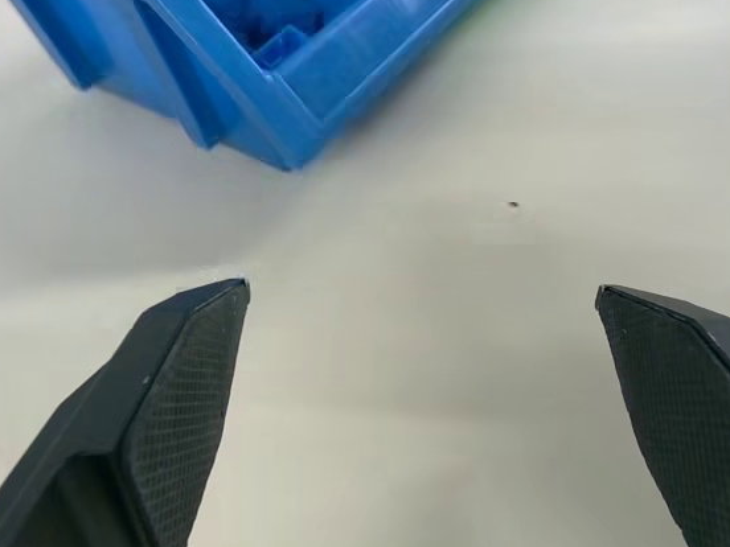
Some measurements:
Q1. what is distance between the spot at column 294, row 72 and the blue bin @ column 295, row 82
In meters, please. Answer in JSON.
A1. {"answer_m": 0.003}

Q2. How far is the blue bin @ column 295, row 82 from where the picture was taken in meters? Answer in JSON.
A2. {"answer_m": 0.163}

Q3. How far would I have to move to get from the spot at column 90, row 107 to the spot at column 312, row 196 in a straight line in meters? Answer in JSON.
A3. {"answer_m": 0.149}

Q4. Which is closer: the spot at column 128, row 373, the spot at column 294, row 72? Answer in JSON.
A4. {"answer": "spot at column 128, row 373"}

